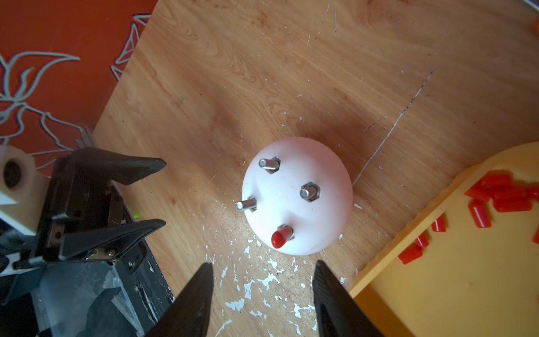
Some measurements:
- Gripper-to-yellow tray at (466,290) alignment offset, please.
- Correction is 20.9 cm to the right and 10.8 cm down.
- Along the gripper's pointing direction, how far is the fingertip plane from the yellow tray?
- It's 5.9 cm.
